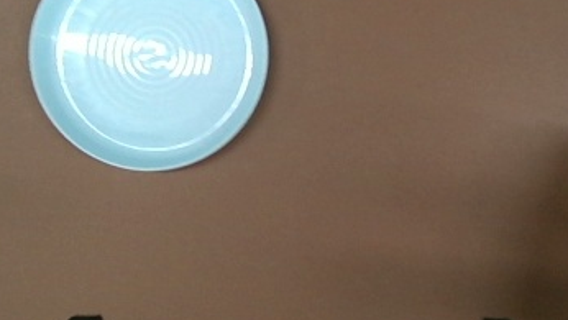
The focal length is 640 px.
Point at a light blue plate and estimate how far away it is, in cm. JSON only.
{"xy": [150, 36], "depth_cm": 51.2}
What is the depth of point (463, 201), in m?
0.534
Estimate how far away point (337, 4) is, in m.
0.527
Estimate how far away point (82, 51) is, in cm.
50.7
